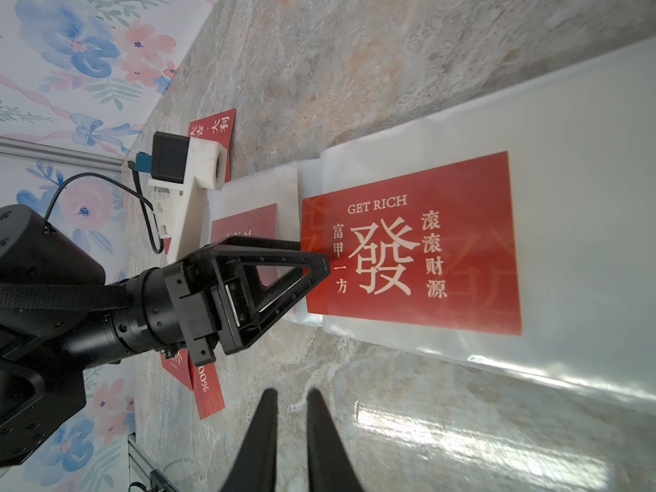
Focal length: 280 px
point x=581, y=172 depth value: 150 mm
point x=266, y=191 depth value: 284 mm
point x=399, y=337 depth value: 200 mm
point x=621, y=119 depth value: 143 mm
point x=408, y=149 depth value: 196 mm
point x=563, y=192 depth value: 153 mm
depth at point x=494, y=420: 181 mm
Euclidean point x=494, y=420–point x=399, y=337: 68 mm
